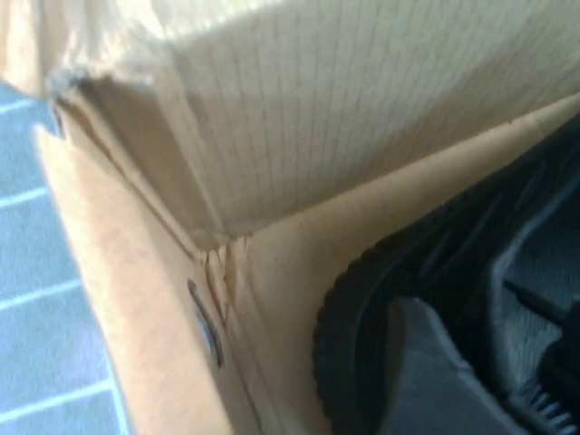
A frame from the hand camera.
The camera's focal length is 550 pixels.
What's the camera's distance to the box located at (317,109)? roughly 145 millimetres
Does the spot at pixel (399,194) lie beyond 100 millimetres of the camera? yes
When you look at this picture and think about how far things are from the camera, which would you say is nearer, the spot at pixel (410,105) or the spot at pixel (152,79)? the spot at pixel (152,79)
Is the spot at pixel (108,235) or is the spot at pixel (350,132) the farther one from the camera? the spot at pixel (350,132)
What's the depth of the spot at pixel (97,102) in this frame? roughly 104 millimetres
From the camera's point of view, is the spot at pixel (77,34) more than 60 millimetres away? yes
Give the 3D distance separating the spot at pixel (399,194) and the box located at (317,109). roughly 93 millimetres
